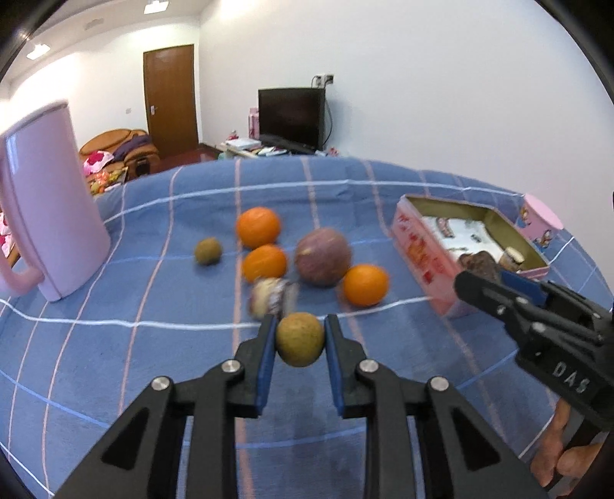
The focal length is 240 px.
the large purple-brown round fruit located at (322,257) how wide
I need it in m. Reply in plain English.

In reality, the large purple-brown round fruit located at (322,257) is 0.047 m wide.

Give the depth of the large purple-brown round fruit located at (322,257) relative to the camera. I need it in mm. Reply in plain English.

The large purple-brown round fruit located at (322,257) appears at a camera distance of 183 mm.

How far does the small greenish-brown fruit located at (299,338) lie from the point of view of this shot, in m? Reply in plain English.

From where the picture was taken, the small greenish-brown fruit located at (299,338) is about 0.102 m away.

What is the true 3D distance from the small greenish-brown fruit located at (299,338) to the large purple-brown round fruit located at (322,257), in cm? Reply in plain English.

Measured point to point, the small greenish-brown fruit located at (299,338) and the large purple-brown round fruit located at (322,257) are 9.1 cm apart.

